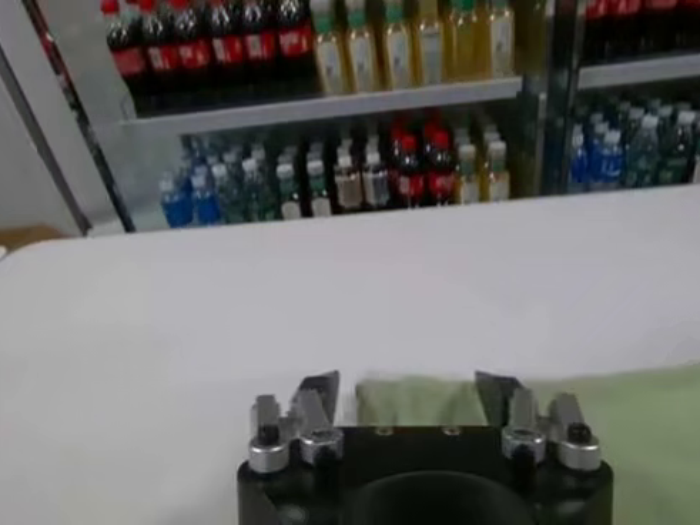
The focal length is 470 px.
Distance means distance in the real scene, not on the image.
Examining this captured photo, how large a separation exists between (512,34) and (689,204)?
2.482 ft

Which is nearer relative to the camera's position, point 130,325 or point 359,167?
point 130,325

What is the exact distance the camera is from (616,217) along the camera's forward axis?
341 millimetres

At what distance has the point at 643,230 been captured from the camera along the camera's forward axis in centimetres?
32.3

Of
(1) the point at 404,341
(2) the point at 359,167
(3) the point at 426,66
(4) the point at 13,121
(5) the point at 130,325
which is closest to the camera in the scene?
(1) the point at 404,341

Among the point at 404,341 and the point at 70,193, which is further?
the point at 70,193

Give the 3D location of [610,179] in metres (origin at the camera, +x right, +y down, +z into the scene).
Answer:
(0.622, -0.198, 1.082)

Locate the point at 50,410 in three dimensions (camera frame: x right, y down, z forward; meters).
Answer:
(-0.166, 0.082, 0.268)

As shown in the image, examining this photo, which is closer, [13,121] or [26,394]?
[26,394]

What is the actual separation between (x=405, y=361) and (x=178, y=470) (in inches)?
4.88

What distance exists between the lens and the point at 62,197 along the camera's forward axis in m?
1.903

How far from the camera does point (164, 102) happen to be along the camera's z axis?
1.085 meters

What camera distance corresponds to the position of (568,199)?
371mm

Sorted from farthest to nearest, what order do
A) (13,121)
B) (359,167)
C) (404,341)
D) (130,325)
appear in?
(13,121) → (359,167) → (130,325) → (404,341)

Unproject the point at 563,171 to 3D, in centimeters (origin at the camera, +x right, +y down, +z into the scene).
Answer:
(46.9, -19.8, 100.4)

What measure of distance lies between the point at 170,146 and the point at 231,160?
26.4 centimetres

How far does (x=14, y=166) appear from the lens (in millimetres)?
1881

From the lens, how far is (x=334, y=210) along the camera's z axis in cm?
119.6

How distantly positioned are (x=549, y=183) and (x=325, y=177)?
1.715ft

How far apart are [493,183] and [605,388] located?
953 millimetres

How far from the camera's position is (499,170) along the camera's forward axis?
1.103m

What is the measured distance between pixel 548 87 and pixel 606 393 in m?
0.847

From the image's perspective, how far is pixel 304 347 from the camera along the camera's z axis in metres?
0.279
